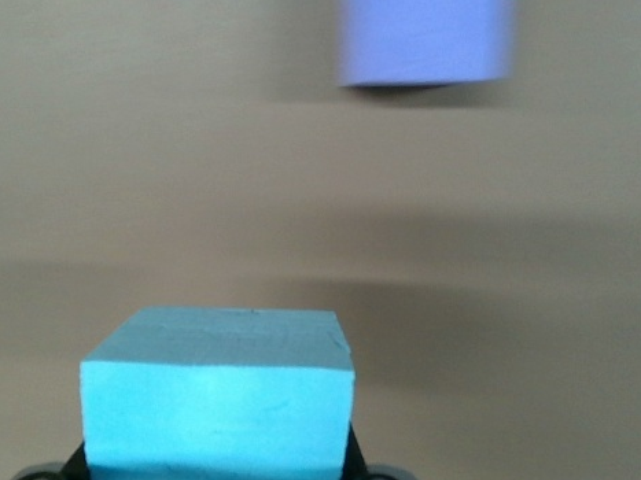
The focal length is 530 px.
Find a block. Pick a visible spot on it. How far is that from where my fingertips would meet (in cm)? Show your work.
Where the fingertips would meet: at (229, 435), depth: about 16.4 cm
Block: at (216, 408), depth: about 11.4 cm
Forward = object depth - fingertip depth = 11.4 - 16.4 = -5.0 cm
Right of the fingertips: about 0.0 cm
Down from the fingertips: about -2.4 cm
Straight-line distance = sqrt(forward^2 + right^2 + down^2) = sqrt((-5.0)^2 + 0.0^2 + (-2.4)^2) = 5.5 cm
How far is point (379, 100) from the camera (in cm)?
29.3
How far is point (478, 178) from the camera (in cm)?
30.0
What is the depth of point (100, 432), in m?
0.12
